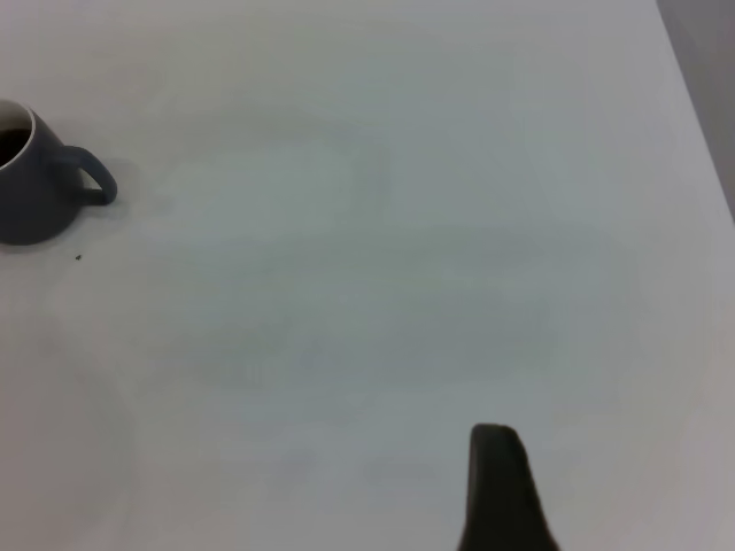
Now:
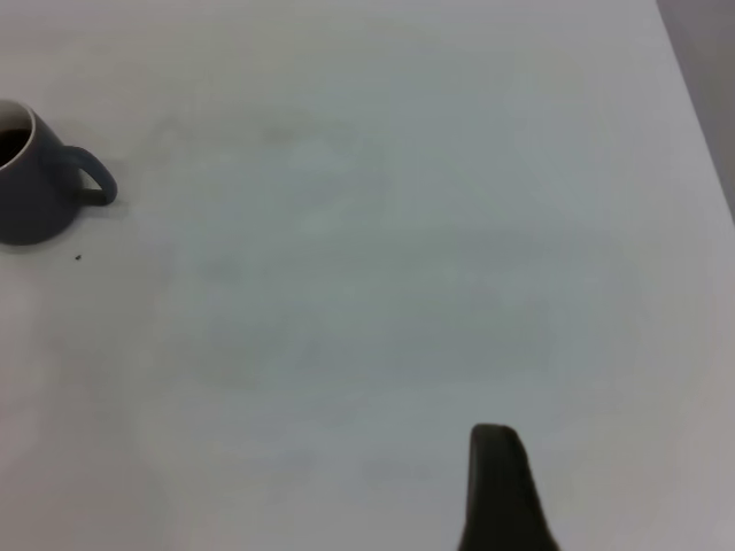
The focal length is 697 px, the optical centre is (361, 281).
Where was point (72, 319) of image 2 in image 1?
[72, 319]
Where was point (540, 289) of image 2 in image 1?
[540, 289]
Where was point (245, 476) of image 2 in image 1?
[244, 476]
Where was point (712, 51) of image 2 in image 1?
[712, 51]
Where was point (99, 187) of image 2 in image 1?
[99, 187]
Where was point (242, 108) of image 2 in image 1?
[242, 108]
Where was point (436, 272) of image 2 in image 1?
[436, 272]
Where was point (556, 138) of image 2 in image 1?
[556, 138]
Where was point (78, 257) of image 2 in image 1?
[78, 257]
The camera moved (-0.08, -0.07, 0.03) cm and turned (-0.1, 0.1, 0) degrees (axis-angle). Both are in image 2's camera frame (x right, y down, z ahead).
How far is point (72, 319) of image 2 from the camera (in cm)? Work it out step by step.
Match in image 1: (72, 319)
Lens distortion: small
Corrected for the turn = (72, 319) rotated by (0.1, -0.1, 0) degrees = (71, 318)
Parallax in x = 71 - 72 = -1 px, too small to triangulate
Depth ~ 52.7 cm
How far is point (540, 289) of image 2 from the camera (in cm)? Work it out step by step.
Match in image 1: (540, 289)
Lens distortion: small
Corrected for the turn = (540, 289) rotated by (0.1, -0.1, 0) degrees = (539, 288)
Parallax in x = 539 - 540 = -1 px, too small to triangulate
Depth ~ 53.0 cm
